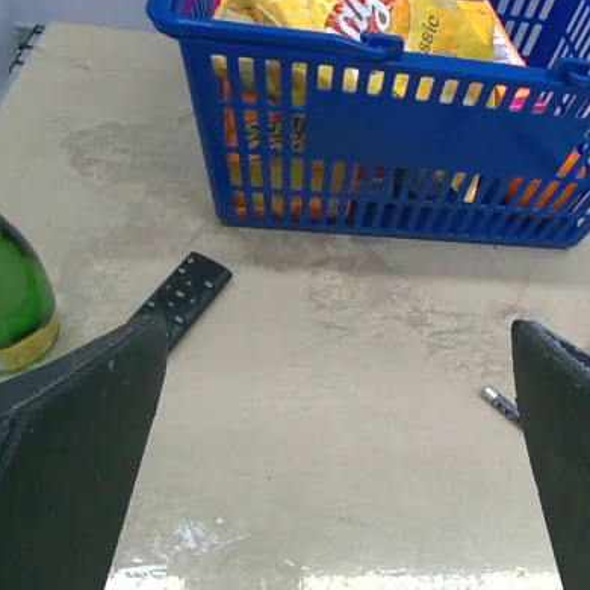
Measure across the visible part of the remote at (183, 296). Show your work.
True size ≈ 3.8 cm
Endpoints: (165, 279), (202, 313)
Size in the image = √((202 − 165)² + (313 − 279)²) = 50 px
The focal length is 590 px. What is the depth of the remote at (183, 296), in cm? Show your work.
Depth = focal length × true size ÷ size in the image = 590 × 3.8 ÷ 50 = 44.8 cm
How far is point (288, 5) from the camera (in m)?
0.390
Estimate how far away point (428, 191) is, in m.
0.474
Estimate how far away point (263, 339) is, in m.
0.436
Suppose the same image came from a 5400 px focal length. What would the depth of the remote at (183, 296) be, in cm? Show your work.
Depth = focal length × true size ÷ size in the image = 5400 × 3.8 ÷ 50 = 410.4 cm
